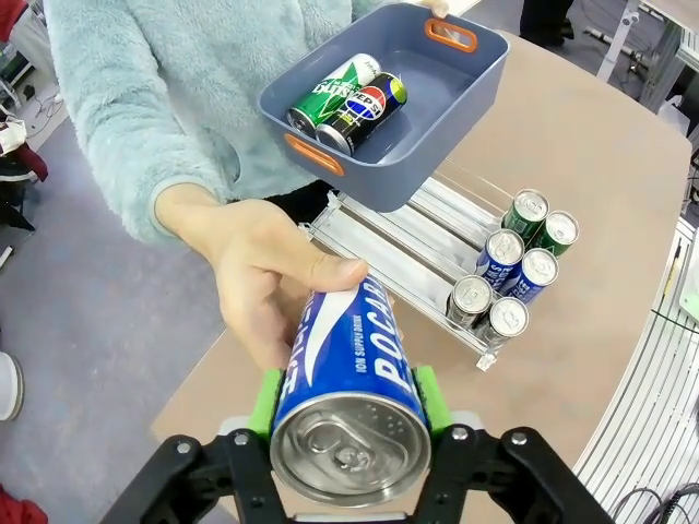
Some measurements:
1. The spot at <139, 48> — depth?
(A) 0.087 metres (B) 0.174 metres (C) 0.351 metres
C
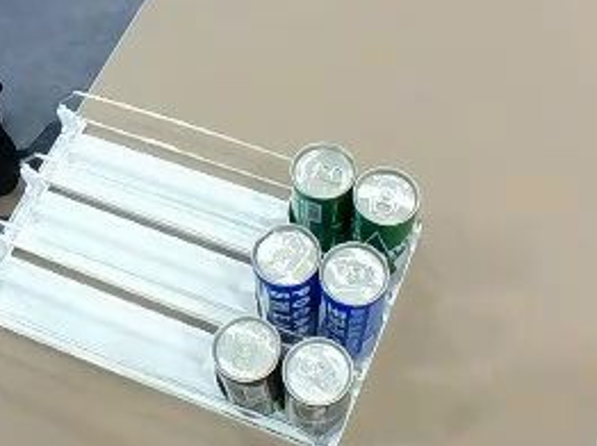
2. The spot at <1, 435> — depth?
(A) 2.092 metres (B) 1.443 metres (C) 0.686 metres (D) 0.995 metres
C
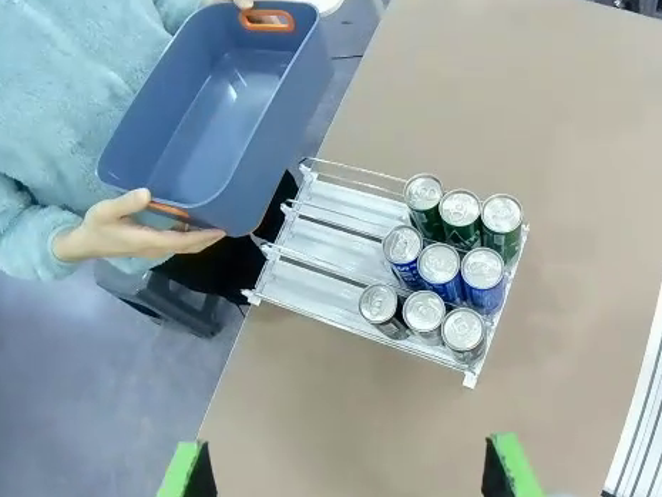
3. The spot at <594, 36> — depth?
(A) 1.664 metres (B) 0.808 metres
B
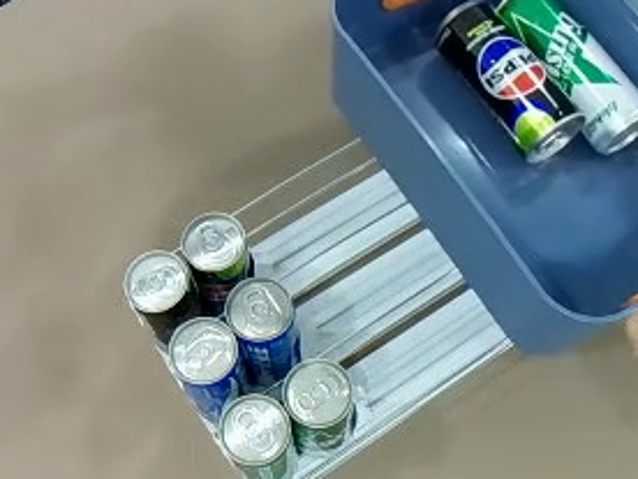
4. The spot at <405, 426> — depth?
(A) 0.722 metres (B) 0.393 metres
A
